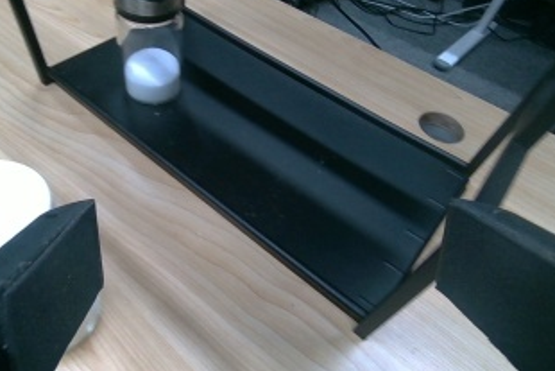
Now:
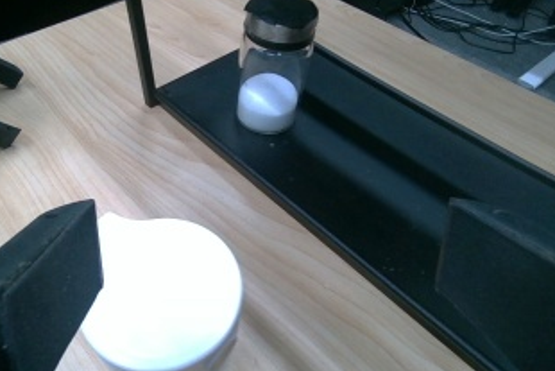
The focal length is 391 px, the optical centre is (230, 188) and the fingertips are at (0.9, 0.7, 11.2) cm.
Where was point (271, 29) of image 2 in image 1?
[133, 3]
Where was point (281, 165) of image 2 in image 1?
[164, 132]
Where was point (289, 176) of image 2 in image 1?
[169, 141]
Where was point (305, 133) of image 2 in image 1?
[190, 102]
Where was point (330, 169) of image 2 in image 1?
[209, 132]
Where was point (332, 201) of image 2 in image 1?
[207, 160]
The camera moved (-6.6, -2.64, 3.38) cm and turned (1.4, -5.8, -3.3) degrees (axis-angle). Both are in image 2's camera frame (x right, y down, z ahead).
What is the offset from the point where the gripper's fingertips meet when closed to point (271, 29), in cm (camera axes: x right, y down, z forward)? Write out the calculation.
In image 1: (133, 3)
Lens distortion: small
Without the rotation = (133, 3) rotated by (-1.4, 5.8, 3.3) degrees = (185, 14)
Disparity in x = 185 − 271 = -86 px
Pixels from centre = 185 − 230 = -45 px
Depth = (focal length × move right − pixels from centre × move ahead) ÷ disparity = (391 × (-6.6) − (-45) × 3.38) ÷ (-86) = (-2580.6 − (-152.1)) ÷ (-86) = -2428.5 ÷ (-86) = 28.2 cm
Right of the camera = (x − centre x) × depth ÷ focal length = (271 − 230) × 28.2 ÷ 391 = 3.0 cm
Down from the camera = (y − centre y) × depth ÷ focal length = (29 − 188) × 28.2 ÷ 391 = -11.5 cm
From the fingertips = (right, down, depth) − fingertips = (3.0, -11.5, 28.2) − (0.9, 0.7, 11.2) = (2.1, -12.2, 17.0) cm
Would closing now pinch that exact spot? no
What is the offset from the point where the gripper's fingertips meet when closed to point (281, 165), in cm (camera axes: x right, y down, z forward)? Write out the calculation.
In image 1: (164, 132)
Lens distortion: small
Without the rotation = (164, 132) rotated by (-1.4, 5.8, 3.3) degrees = (207, 140)
Disparity in x = 207 − 281 = -74 px
Pixels from centre = 207 − 230 = -23 px
Depth = (focal length × move right − pixels from centre × move ahead) ÷ disparity = (391 × (-6.6) − (-23) × 3.38) ÷ (-74) = (-2580.6 − (-77.74)) ÷ (-74) = -2502.86 ÷ (-74) = 33.8 cm
Right of the camera = (x − centre x) × depth ÷ focal length = (281 − 230) × 33.8 ÷ 391 = 4.4 cm
Down from the camera = (y − centre y) × depth ÷ focal length = (165 − 188) × 33.8 ÷ 391 = -2.0 cm
From the fingertips = (right, down, depth) − fingertips = (4.4, -2.0, 33.8) − (0.9, 0.7, 11.2) = (3.5, -2.7, 22.6) cm
Would closing now pinch that exact spot? no
